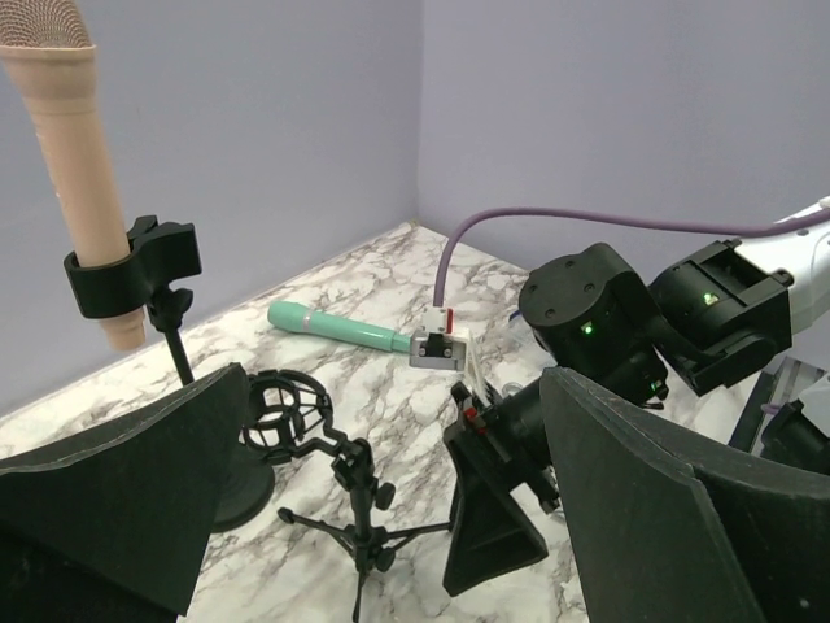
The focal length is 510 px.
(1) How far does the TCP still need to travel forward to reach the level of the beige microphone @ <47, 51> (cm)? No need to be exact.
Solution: 20 cm
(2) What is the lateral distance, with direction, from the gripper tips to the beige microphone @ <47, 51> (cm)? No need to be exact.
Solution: 19 cm left
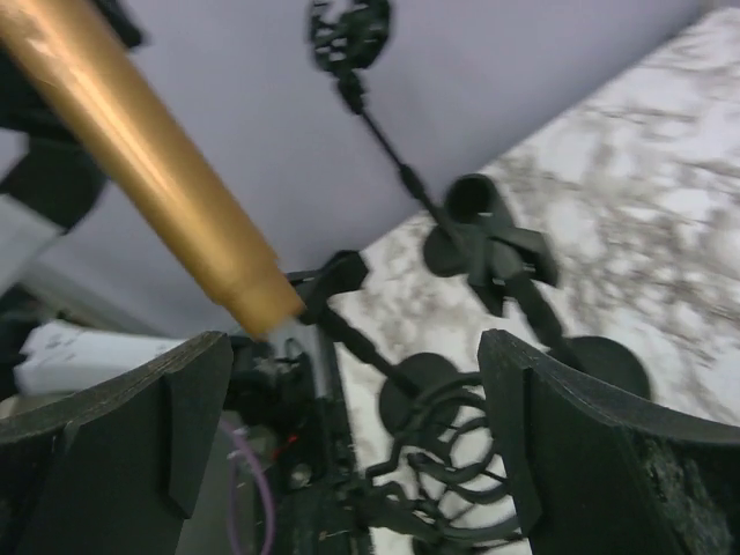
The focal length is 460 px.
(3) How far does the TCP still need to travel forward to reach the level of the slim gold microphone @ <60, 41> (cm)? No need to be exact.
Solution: 8 cm
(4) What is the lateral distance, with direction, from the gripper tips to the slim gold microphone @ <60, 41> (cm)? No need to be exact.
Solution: 10 cm left
